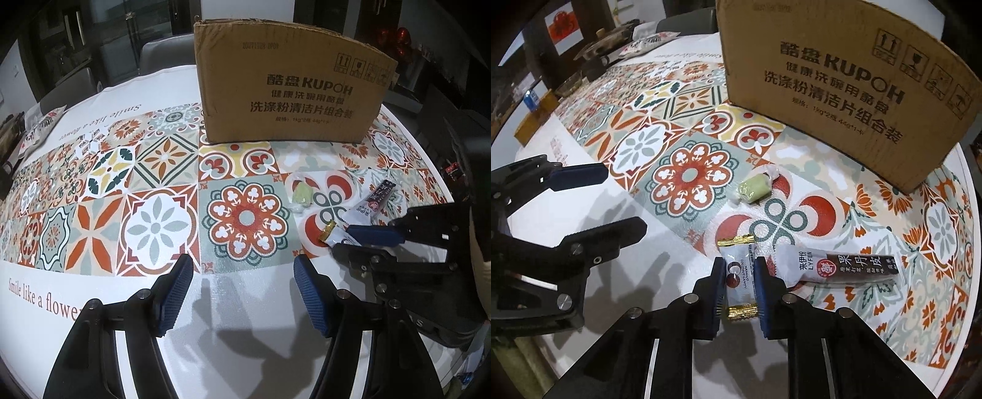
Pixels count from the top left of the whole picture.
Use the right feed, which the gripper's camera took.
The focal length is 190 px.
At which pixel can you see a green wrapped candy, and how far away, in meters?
(755, 190), 0.144 meters

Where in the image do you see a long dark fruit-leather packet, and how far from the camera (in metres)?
(844, 267), 0.105 metres

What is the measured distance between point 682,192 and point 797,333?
0.138 metres

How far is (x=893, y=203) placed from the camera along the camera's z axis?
139 millimetres

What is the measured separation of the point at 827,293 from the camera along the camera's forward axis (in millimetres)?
115

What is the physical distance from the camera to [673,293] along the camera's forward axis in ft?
0.405

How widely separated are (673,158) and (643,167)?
0.115 feet

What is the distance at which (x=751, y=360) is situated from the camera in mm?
100

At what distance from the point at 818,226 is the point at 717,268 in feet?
0.271

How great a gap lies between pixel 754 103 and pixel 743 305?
0.192 meters

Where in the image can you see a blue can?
(531,99)

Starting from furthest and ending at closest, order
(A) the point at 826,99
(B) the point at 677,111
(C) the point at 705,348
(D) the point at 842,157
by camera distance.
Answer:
(B) the point at 677,111
(D) the point at 842,157
(A) the point at 826,99
(C) the point at 705,348

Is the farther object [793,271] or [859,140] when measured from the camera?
[859,140]

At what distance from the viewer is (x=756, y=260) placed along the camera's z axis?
114 millimetres

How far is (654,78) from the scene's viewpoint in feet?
0.940

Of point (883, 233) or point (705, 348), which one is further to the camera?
point (883, 233)

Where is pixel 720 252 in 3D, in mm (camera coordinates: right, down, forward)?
(-14, 30, 134)

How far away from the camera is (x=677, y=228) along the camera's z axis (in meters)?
0.145

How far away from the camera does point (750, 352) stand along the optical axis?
10.2 centimetres

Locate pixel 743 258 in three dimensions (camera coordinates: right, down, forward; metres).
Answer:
(0.003, 0.031, 0.120)
